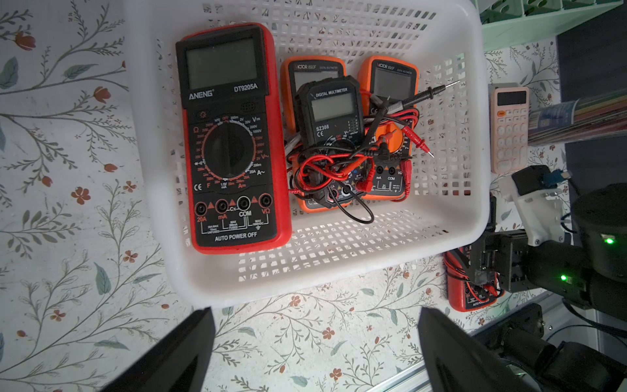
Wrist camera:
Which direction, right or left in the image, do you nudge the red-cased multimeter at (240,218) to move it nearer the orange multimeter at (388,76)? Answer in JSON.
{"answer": "right"}
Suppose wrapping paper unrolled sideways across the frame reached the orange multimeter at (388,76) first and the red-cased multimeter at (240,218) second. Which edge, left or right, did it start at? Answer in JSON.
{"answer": "right"}
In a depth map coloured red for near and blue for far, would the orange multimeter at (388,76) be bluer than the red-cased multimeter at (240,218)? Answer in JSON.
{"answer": "yes"}
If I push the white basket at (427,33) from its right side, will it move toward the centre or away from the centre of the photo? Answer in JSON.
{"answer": "toward the centre"}
